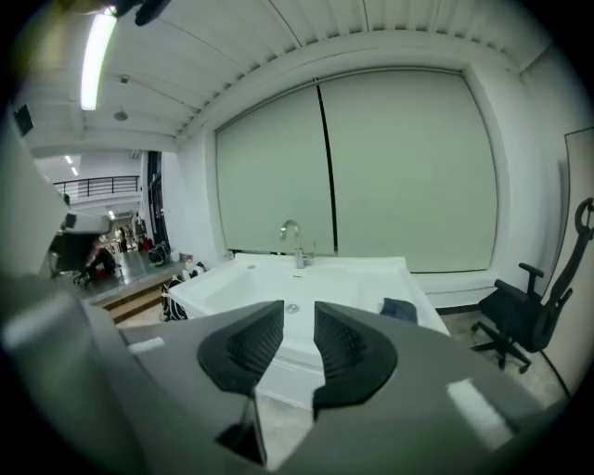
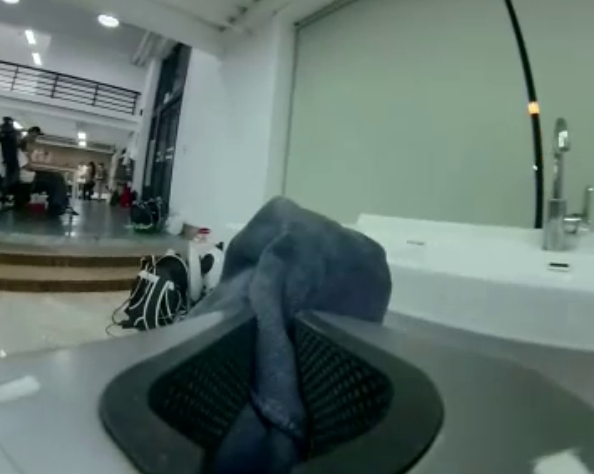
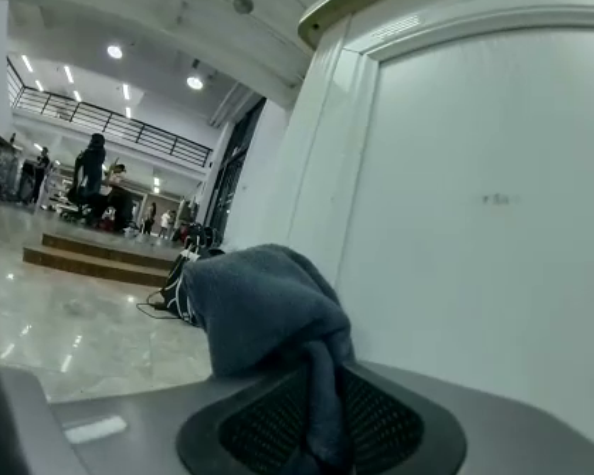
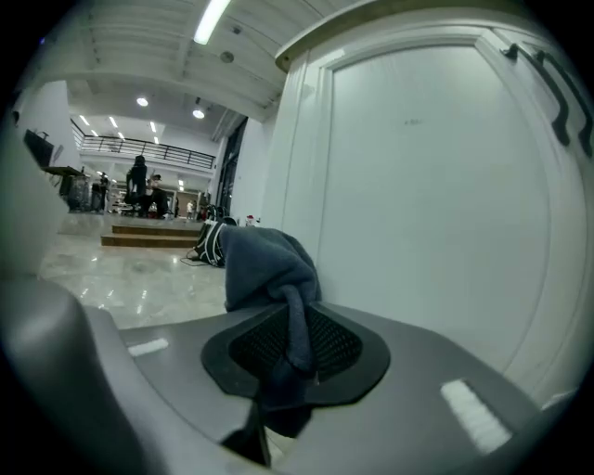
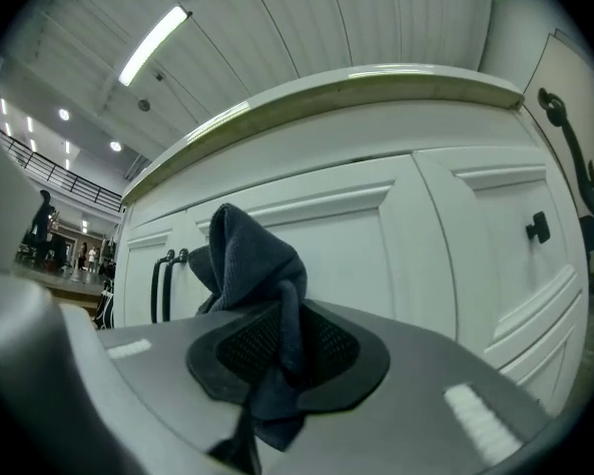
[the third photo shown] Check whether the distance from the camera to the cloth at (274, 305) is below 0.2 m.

Yes.

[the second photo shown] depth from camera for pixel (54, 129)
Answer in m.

4.04 m.

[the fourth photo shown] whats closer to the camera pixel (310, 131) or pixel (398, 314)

Pixel (398, 314).

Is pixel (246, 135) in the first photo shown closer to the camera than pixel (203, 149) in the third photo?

Yes.

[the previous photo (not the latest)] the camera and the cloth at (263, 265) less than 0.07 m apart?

No.

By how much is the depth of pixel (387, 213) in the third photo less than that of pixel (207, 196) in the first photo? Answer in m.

1.71 m.

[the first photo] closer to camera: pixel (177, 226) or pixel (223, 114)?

Pixel (223, 114).

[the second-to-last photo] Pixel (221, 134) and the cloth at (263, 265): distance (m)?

6.63 m.

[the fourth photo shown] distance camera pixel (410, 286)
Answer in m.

0.08 m.

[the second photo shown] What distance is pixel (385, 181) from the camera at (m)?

1.46 m.

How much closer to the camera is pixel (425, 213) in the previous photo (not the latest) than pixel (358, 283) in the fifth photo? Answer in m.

0.04 m.

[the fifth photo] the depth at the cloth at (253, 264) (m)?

0.10 m.

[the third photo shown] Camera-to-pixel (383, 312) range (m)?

0.09 m.

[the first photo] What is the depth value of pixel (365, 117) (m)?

1.01 m.

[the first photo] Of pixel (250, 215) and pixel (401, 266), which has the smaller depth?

Pixel (401, 266).

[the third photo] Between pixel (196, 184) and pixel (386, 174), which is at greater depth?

Pixel (196, 184).

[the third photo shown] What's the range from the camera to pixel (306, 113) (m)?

0.19 m.

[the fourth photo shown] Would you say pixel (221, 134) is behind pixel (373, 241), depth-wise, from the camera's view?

Yes.

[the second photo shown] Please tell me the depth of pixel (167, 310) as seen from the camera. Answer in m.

1.24 m.

